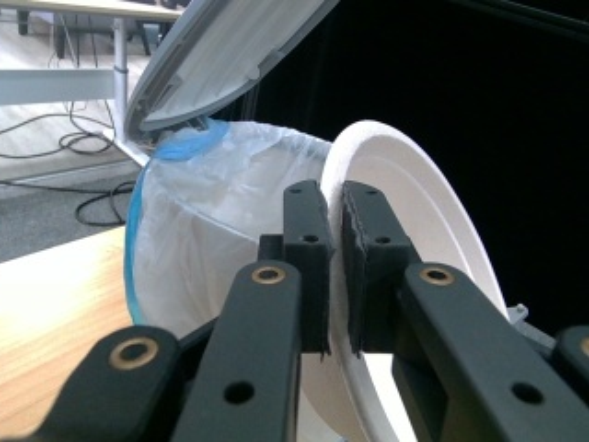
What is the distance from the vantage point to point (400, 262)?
0.279ft

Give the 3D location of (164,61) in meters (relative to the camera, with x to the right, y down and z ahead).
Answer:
(-0.063, -0.077, 0.194)

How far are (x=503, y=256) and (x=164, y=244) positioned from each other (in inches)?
43.78

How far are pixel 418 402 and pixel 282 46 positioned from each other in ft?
1.060

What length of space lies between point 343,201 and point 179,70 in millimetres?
137

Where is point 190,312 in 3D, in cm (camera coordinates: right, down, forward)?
(-6.9, 6.0, 26.7)

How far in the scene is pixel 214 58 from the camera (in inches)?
10.71

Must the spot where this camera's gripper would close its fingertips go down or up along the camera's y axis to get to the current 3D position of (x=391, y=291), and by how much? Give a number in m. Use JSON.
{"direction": "down", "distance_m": 0.020}

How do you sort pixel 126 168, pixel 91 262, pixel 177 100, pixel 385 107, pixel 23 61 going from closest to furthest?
pixel 177 100, pixel 91 262, pixel 385 107, pixel 126 168, pixel 23 61

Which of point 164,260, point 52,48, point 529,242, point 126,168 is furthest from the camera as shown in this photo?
point 52,48

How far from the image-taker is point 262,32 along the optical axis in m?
0.294

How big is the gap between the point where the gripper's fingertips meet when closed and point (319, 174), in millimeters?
273

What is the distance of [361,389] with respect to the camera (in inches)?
3.51

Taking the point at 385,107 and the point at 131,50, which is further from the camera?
the point at 131,50

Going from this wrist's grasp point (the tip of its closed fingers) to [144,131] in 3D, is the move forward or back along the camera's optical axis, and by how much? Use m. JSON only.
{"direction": "forward", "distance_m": 0.145}

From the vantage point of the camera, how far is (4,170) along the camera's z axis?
1.715m

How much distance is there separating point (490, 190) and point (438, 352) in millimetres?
1159

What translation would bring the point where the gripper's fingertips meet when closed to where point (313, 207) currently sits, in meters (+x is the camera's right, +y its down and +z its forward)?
(-0.002, 0.001, -0.004)

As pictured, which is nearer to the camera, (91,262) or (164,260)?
(164,260)

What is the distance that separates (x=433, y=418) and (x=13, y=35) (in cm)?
360.8

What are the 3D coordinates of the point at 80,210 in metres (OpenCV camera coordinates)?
(-0.855, -0.041, 1.609)

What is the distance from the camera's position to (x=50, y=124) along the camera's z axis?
2.129 metres

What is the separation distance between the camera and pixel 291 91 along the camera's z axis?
4.296 feet

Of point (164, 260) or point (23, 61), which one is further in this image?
point (23, 61)

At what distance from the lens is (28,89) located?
1.685 m

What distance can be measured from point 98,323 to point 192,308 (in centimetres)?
23.6

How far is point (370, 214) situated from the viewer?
0.323 ft
